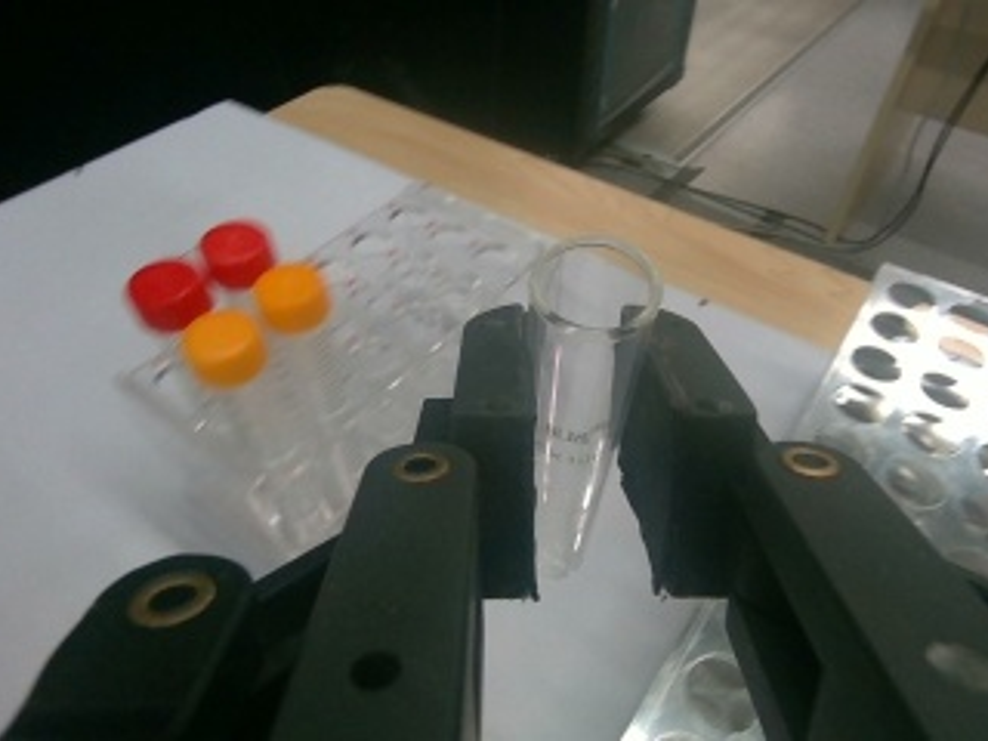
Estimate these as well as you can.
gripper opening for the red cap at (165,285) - 18 mm
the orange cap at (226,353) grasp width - 19 mm
